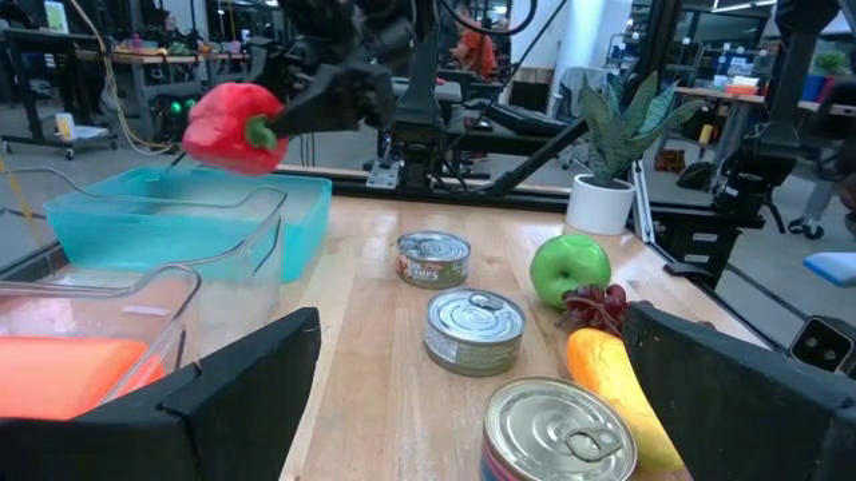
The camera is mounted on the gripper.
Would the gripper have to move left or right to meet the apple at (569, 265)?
Right.

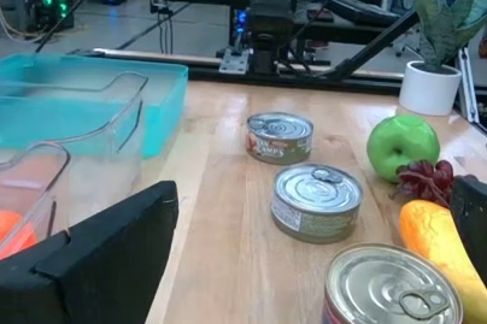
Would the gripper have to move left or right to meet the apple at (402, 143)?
Right.

